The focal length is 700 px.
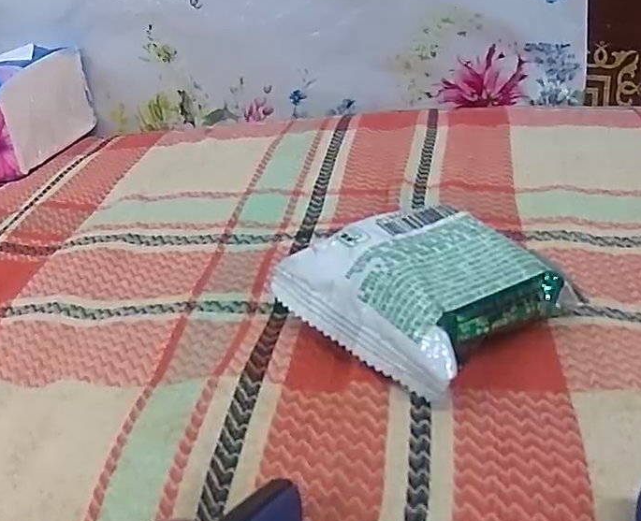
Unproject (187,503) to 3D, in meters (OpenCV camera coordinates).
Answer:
(-0.034, 0.057, 0.160)

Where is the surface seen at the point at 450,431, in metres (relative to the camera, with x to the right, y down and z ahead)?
(0.032, 0.043, 0.172)

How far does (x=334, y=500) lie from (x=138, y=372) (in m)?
0.082

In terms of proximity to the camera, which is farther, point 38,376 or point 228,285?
point 228,285

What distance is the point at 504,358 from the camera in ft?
0.642

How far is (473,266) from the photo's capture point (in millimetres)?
197

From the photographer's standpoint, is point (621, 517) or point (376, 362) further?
point (376, 362)

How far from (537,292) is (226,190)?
0.167m

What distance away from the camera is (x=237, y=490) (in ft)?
0.532

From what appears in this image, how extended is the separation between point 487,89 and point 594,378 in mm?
272

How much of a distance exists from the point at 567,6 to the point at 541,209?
183mm

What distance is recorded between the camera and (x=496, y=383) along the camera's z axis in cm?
18.6

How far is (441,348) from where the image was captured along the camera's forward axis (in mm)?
173

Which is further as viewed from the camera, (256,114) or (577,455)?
(256,114)

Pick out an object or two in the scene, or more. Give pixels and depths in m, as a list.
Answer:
- green-and-white packet (424, 292): 0.183 m
- plaid bedcover (16, 325): 0.240 m

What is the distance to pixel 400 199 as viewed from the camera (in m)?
0.288

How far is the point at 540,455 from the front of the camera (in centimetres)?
16.0

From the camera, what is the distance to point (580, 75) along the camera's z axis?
15.85 inches
